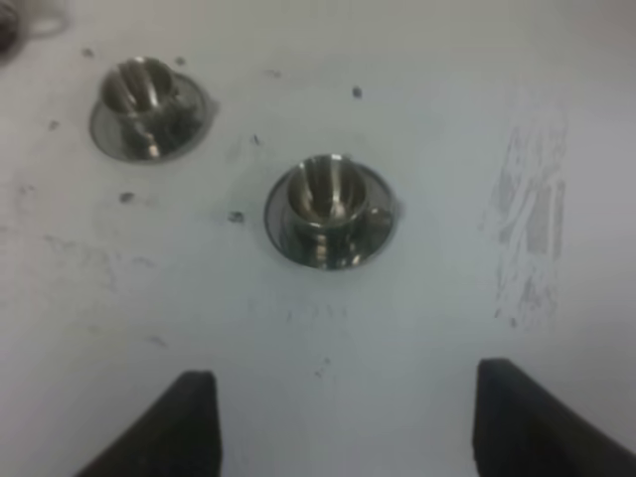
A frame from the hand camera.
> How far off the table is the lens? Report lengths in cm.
37.7
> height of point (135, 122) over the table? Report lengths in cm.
3.3
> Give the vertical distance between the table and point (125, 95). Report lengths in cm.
3.2
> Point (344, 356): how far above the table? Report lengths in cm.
0.0
